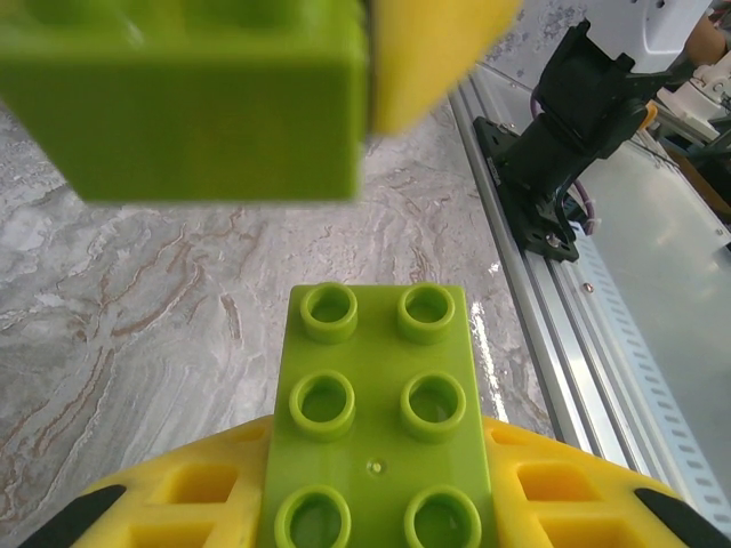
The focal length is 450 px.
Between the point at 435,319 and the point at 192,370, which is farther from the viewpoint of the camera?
the point at 192,370

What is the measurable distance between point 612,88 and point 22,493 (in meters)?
0.416

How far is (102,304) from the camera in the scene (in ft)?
0.607

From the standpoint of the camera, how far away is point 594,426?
289 millimetres

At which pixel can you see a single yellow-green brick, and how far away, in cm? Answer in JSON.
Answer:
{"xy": [193, 97], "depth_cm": 3.8}

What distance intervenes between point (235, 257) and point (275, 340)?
51mm

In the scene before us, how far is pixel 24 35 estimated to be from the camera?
1.41 inches

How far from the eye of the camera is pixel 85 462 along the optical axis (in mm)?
150

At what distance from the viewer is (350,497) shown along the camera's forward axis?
6.0cm

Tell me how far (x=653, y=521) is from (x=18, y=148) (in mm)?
271

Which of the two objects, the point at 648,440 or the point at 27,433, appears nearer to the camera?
the point at 27,433

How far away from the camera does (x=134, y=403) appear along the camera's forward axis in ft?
0.552

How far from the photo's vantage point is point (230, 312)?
212mm

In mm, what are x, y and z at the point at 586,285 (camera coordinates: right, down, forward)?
(191, 10, 394)

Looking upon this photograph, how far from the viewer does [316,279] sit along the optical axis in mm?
251

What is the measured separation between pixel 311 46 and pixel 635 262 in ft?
1.784

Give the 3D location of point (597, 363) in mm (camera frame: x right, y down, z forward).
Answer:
(171, 67, 335)

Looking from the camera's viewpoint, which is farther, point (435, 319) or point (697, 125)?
point (697, 125)
